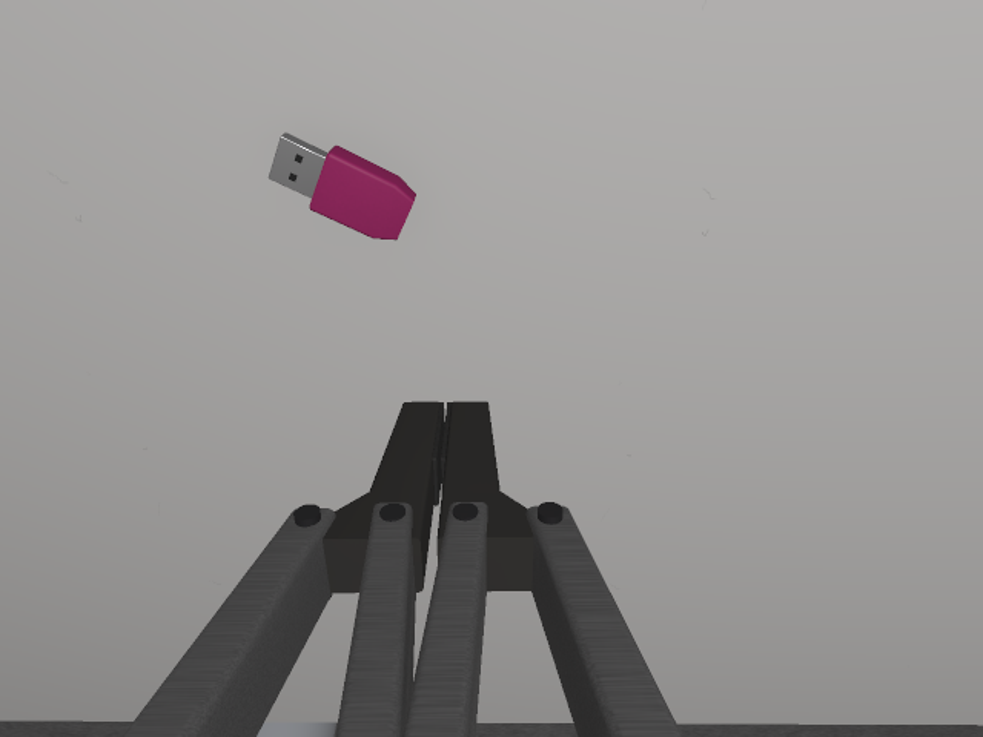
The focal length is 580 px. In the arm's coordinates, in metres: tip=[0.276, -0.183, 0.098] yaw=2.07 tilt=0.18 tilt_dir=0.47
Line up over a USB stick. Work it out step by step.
USB stick: pixel (344, 188)
Going straight down, the gripper lands at: (454, 334)
Offset right in the picture ~ -0.026 m
Offset up in the picture ~ 0.051 m
Picture right, in the arm's axes = (cos(yaw), sin(yaw)) = (cos(2.07), sin(2.07)) = (-0.479, 0.878)
Picture up, in the arm's axes = (-sin(yaw), cos(yaw)) = (-0.878, -0.479)
Move = offset right * picture right + offset up * picture up = -0.026 * (-0.479, 0.878) + 0.051 * (-0.878, -0.479) = (-0.032, -0.047) m
Target = tip + move = (0.276, -0.183) + (-0.032, -0.047) = (0.244, -0.230) m
Distance to move = sqrt((-0.032)**2 + (-0.047)**2) = 0.057 m
Lined up before moving (within 0.02 m)? 0.057 >= 0.02, so no
